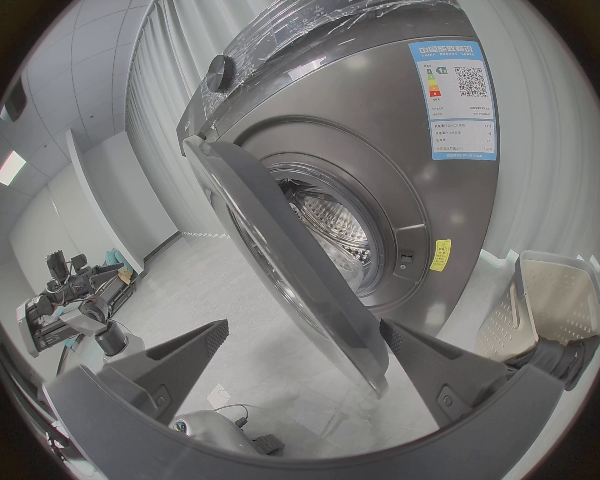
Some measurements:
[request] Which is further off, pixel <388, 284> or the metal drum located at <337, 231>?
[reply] The metal drum located at <337, 231> is farther.
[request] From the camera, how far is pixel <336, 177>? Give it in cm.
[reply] Pixel <336, 177> sits about 20.1 cm away.
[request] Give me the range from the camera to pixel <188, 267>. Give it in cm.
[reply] Approximately 163.5 cm.
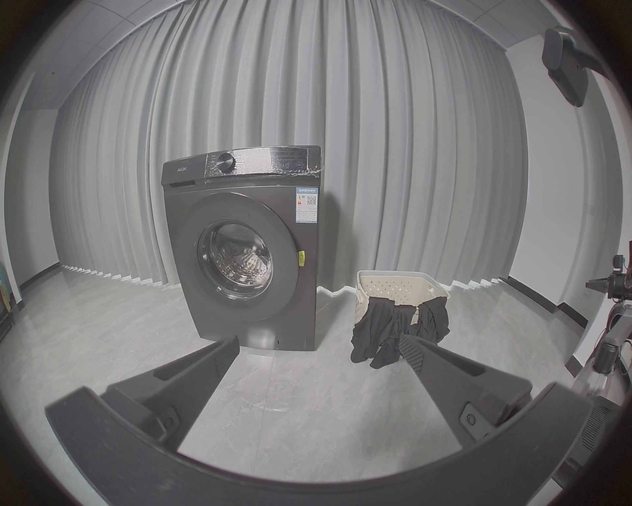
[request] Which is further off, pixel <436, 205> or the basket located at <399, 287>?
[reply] Pixel <436, 205> is farther.
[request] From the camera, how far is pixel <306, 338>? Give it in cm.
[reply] Pixel <306, 338> sits about 70.1 cm away.
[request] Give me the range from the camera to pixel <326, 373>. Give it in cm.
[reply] Approximately 63.7 cm.
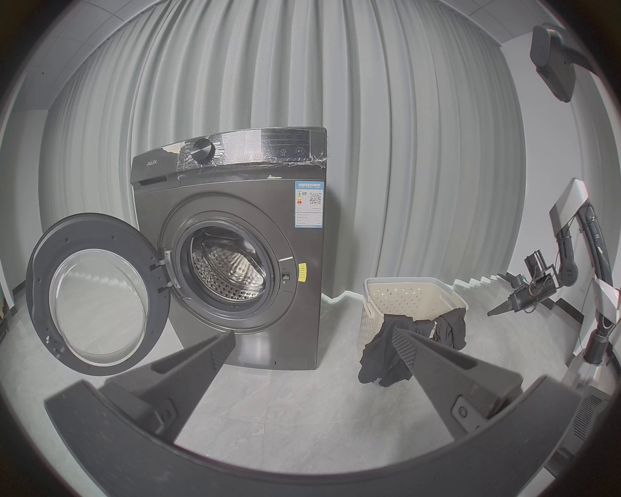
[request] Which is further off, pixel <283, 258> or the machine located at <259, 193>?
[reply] Pixel <283, 258> is farther.
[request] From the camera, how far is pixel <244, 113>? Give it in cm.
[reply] Pixel <244, 113> sits about 73.9 cm away.
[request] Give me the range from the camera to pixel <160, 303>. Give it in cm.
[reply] Approximately 40.2 cm.
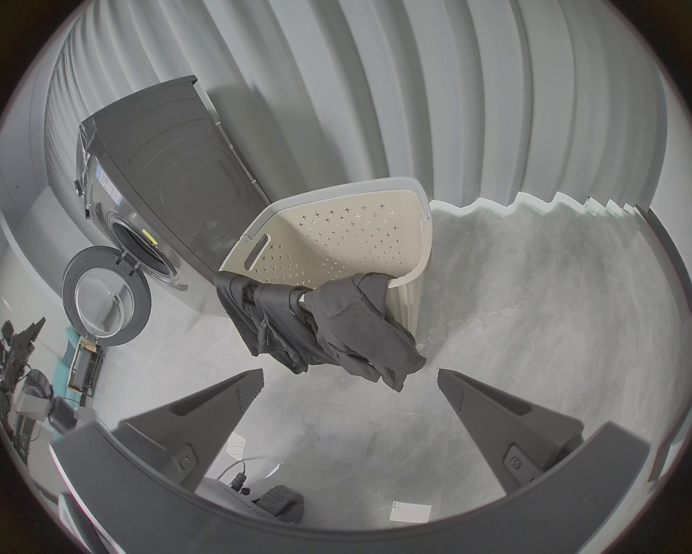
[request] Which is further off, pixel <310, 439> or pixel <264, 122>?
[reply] Pixel <264, 122> is farther.
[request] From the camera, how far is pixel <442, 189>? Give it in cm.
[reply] Pixel <442, 189> sits about 69.1 cm away.
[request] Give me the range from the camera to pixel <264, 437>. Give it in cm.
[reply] Approximately 41.4 cm.
